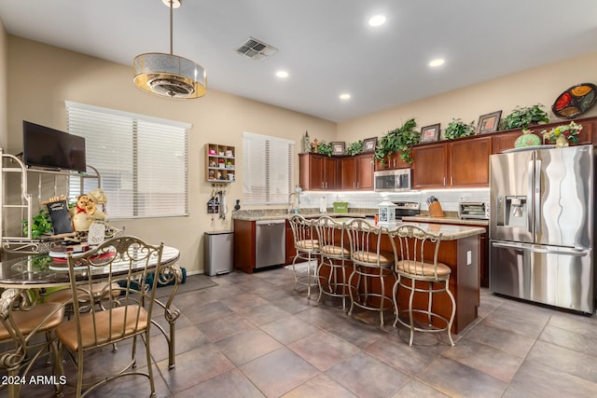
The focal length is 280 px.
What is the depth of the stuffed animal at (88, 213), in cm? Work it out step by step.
Edges: (88, 192), (88, 230)
Actual span: about 29.3 cm
Apparent span = 230 - 192 = 38 px
Depth = focal length * actual span / apparent span = 280 * 29.3 / 38 = 215.9 cm
